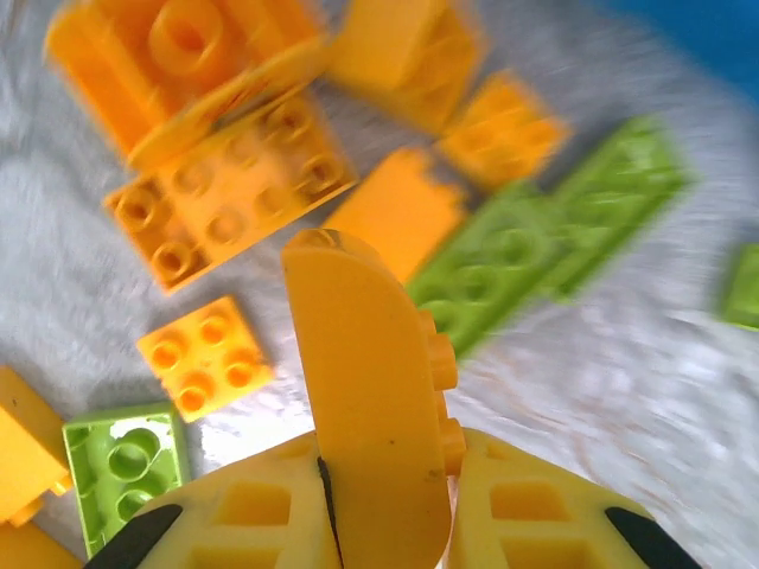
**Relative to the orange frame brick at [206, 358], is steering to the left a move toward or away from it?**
toward

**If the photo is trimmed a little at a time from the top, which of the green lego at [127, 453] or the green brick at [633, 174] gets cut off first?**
the green brick

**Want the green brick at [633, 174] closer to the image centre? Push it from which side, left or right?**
right

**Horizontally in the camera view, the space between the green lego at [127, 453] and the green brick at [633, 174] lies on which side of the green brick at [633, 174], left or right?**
left

